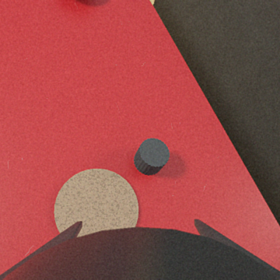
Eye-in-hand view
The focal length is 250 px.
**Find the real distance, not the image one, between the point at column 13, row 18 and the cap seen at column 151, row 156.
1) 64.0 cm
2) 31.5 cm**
2) 31.5 cm

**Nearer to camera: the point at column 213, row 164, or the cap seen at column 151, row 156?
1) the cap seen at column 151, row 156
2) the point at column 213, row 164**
1) the cap seen at column 151, row 156

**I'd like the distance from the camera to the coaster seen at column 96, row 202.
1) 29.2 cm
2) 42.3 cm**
1) 29.2 cm

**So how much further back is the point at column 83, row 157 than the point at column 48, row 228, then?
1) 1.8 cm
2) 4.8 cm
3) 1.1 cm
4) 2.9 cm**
2) 4.8 cm

